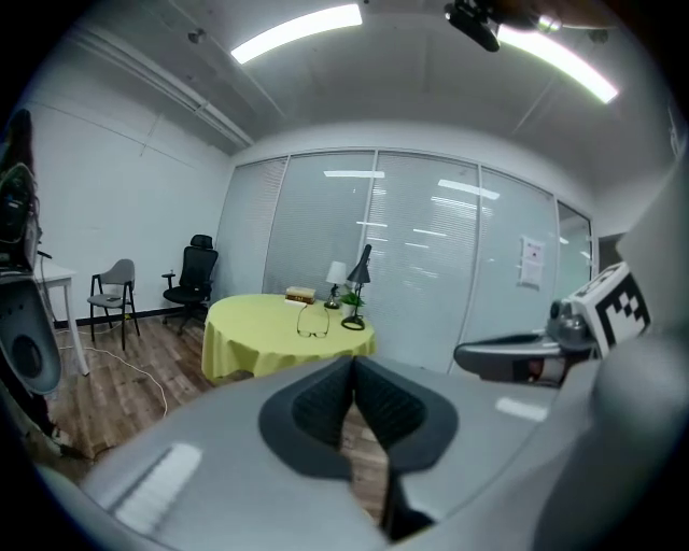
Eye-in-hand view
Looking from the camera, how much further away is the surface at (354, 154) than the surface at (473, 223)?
30 centimetres
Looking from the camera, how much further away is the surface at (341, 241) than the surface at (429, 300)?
22 centimetres
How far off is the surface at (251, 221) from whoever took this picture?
186 centimetres
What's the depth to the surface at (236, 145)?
200 centimetres
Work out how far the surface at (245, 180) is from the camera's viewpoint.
193 centimetres
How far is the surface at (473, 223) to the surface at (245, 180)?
285 centimetres
